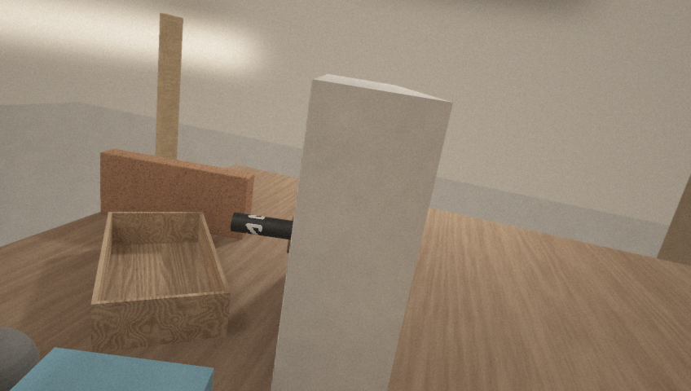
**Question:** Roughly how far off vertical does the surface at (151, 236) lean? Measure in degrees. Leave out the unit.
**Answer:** 0

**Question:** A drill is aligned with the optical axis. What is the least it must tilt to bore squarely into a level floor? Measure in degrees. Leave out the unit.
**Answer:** 74

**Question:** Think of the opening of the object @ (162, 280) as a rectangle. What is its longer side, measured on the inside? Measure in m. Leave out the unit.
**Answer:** 0.14

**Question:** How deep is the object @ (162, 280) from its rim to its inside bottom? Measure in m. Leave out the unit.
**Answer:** 0.03

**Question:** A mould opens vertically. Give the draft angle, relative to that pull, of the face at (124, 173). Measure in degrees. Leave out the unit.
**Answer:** 0

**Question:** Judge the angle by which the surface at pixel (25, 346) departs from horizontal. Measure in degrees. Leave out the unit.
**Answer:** 52

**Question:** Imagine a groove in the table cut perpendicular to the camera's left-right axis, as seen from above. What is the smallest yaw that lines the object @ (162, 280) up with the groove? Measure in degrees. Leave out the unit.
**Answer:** 27

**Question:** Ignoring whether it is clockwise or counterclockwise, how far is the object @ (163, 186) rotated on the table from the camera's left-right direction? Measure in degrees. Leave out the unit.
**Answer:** 5

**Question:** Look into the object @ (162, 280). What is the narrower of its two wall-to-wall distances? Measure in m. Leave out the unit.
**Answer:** 0.07

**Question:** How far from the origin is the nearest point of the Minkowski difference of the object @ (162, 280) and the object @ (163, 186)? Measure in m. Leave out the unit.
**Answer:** 0.03

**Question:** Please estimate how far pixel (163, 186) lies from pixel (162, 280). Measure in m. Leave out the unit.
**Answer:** 0.13

